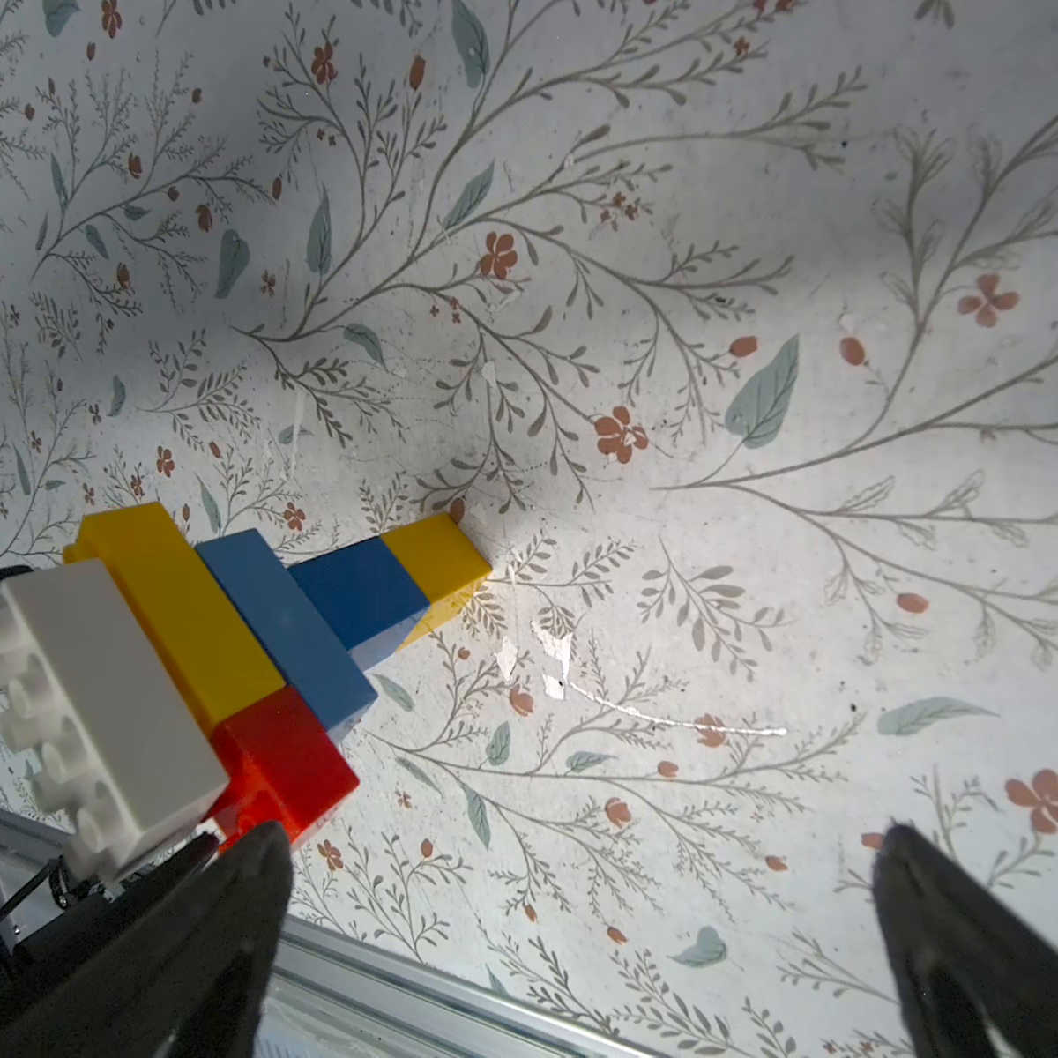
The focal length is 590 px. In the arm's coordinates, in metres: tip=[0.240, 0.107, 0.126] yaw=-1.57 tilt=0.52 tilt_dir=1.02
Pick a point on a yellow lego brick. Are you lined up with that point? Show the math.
Yellow lego brick: at (217, 663)
Going straight down, the gripper lands at: (748, 612)
Gap right in the picture ~ -0.112 m
Gap up in the picture ~ 0.004 m
Picture right, in the arm's axes = (cos(yaw), sin(yaw)) = (cos(-1.57), sin(-1.57)) = (0.001, -1.000)
Picture up, in the arm's axes = (-sin(yaw), cos(yaw)) = (1.000, 0.001)
Move = gap right * picture right + gap up * picture up = -0.112 * (0.001, -1.000) + 0.004 * (1.000, 0.001) = (0.004, 0.112) m
Target = tip + move = (0.240, 0.107) + (0.004, 0.112) = (0.244, 0.219) m
Length of the move = sqrt(0.004**2 + 0.112**2) = 0.112 m
Lined up (within 0.02 m)? 0.112 >= 0.02, so no
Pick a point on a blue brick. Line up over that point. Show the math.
Blue brick: at (299, 641)
Going straight down, the gripper lands at: (748, 612)
Gap right in the picture ~ -0.110 m
Gap up in the picture ~ 0.002 m
Picture right, in the arm's axes = (cos(yaw), sin(yaw)) = (cos(-1.57), sin(-1.57)) = (0.001, -1.000)
Picture up, in the arm's axes = (-sin(yaw), cos(yaw)) = (1.000, 0.001)
Move = gap right * picture right + gap up * picture up = -0.110 * (0.001, -1.000) + 0.002 * (1.000, 0.001) = (0.002, 0.110) m
Target = tip + move = (0.240, 0.107) + (0.002, 0.110) = (0.242, 0.217) m
Length of the move = sqrt(0.002**2 + 0.110**2) = 0.110 m
Lined up already (within 0.02 m)? 0.110 >= 0.02, so no
